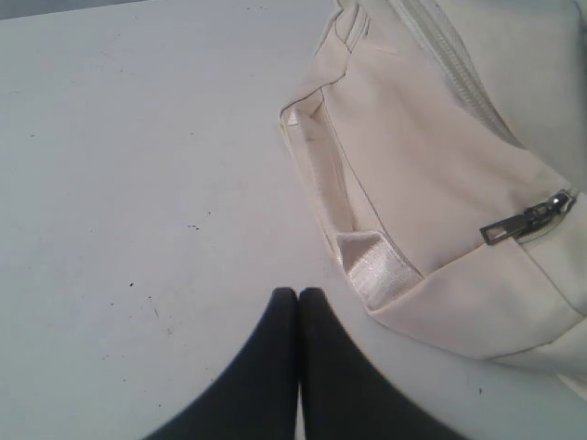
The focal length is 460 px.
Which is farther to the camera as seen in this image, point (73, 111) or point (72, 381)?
point (73, 111)

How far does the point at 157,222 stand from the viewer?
336 mm

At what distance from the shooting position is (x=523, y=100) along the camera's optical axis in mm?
156

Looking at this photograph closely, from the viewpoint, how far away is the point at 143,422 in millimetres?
236

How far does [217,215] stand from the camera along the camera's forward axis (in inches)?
13.27

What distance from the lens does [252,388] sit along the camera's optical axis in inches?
2.91

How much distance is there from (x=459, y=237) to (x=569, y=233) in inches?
1.93

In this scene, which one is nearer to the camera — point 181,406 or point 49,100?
point 181,406

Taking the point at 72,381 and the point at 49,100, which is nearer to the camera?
the point at 72,381

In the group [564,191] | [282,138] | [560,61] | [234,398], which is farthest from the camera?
[282,138]

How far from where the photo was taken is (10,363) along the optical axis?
0.863 ft

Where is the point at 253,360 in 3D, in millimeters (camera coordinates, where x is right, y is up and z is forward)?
(-7, -25, 83)

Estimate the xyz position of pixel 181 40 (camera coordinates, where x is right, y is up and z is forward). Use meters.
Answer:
(-0.136, 0.218, 0.549)

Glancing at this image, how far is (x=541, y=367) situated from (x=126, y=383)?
0.683 feet

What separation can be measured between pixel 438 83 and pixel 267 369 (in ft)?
0.467

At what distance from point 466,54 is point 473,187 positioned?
9.7cm

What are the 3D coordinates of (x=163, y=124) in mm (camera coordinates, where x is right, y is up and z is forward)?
(-122, 89, 426)

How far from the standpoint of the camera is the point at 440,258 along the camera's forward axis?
0.782 ft

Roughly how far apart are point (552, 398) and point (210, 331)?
181 millimetres

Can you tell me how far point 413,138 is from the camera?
0.286m

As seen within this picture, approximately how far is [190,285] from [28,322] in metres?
0.098

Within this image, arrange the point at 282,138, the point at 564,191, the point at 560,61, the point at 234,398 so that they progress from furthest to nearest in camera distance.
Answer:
the point at 282,138 → the point at 564,191 → the point at 560,61 → the point at 234,398

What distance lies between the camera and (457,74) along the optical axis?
0.170 metres
